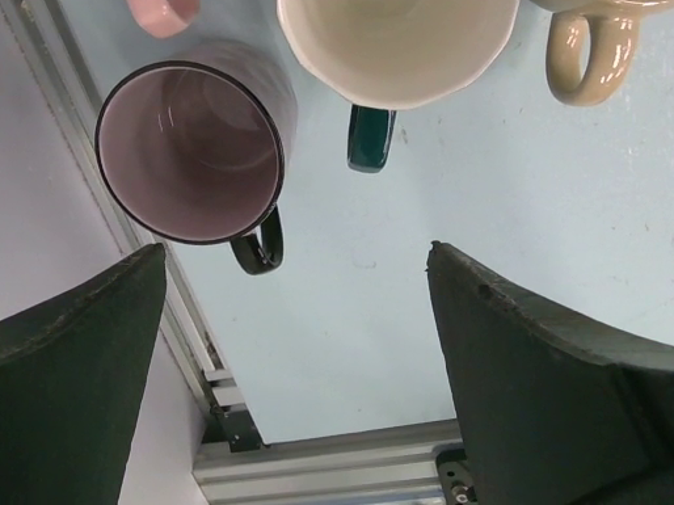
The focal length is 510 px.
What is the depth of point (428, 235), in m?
0.334
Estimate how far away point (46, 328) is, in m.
0.087
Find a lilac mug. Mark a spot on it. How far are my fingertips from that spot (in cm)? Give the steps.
Where the fingertips would meet: pixel (297, 255), depth ~ 14.9 cm
Lilac mug: pixel (196, 131), depth ~ 31.4 cm
Forward = object depth - fingertip depth = 31.4 - 14.9 = 16.5 cm
Right of the fingertips ~ -6.4 cm
Down from the fingertips ~ -5.6 cm
Distance = sqrt(forward**2 + right**2 + down**2) = sqrt(16.5**2 + (-6.4)**2 + (-5.6)**2) = 18.6 cm
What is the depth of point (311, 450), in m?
0.433
